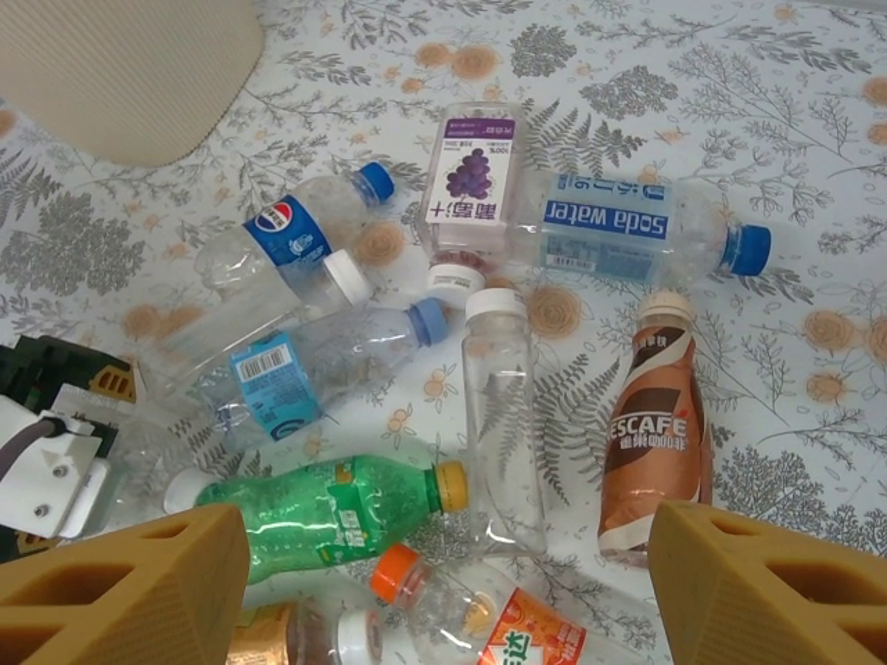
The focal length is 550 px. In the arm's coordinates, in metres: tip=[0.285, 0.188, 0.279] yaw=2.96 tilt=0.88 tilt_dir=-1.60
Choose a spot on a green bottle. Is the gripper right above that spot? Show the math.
Green bottle: at (327, 513)
Going straight down, the gripper lands at: (522, 552)
Offset right in the image ~ -0.108 m
Offset up in the image ~ 0.021 m
Image right, in the arm's axes = (cos(yaw), sin(yaw)) = (cos(2.96), sin(2.96)) = (-0.984, 0.181)
Image up, in the arm's axes = (-sin(yaw), cos(yaw)) = (-0.181, -0.984)
Move = offset right * image right + offset up * image up = -0.108 * (-0.984, 0.181) + 0.021 * (-0.181, -0.984) = (0.102, -0.040) m
Goal = tip + move = (0.285, 0.188) + (0.102, -0.040) = (0.387, 0.148) m
Length of the move = sqrt(0.102**2 + (-0.040)**2) = 0.110 m
Lined up (within 0.02 m)? 0.110 >= 0.02, so no
